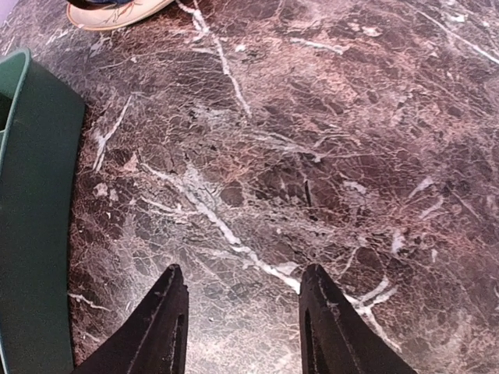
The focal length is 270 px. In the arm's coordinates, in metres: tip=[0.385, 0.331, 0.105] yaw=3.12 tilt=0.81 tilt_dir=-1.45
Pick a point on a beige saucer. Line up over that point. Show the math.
Beige saucer: pixel (101, 19)
Going straight down, the gripper lands at: (266, 260)
Error right in the image ~ -0.160 m
Error up in the image ~ 0.229 m
Image right, in the arm's axes = (cos(yaw), sin(yaw)) = (cos(3.12), sin(3.12)) = (-1.000, 0.022)
Image up, in the arm's axes = (-sin(yaw), cos(yaw)) = (-0.022, -1.000)
Move = error right * image right + error up * image up = -0.160 * (-1.000, 0.022) + 0.229 * (-0.022, -1.000) = (0.155, -0.233) m
Goal = tip + move = (0.385, 0.331) + (0.155, -0.233) = (0.540, 0.098) m
Length of the move = sqrt(0.155**2 + (-0.233)**2) = 0.280 m
Lined up before the move (within 0.02 m)? 0.280 >= 0.02, so no
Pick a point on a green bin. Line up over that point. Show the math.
Green bin: pixel (42, 111)
Going straight down, the gripper lands at: (266, 260)
Error right in the image ~ -0.157 m
Error up in the image ~ 0.101 m
Image right, in the arm's axes = (cos(yaw), sin(yaw)) = (cos(3.12), sin(3.12)) = (-1.000, 0.022)
Image up, in the arm's axes = (-sin(yaw), cos(yaw)) = (-0.022, -1.000)
Move = error right * image right + error up * image up = -0.157 * (-1.000, 0.022) + 0.101 * (-0.022, -1.000) = (0.155, -0.104) m
Goal = tip + move = (0.385, 0.331) + (0.155, -0.104) = (0.540, 0.227) m
Length of the move = sqrt(0.155**2 + (-0.104)**2) = 0.187 m
Lined up before the move (within 0.02 m)? 0.187 >= 0.02, so no
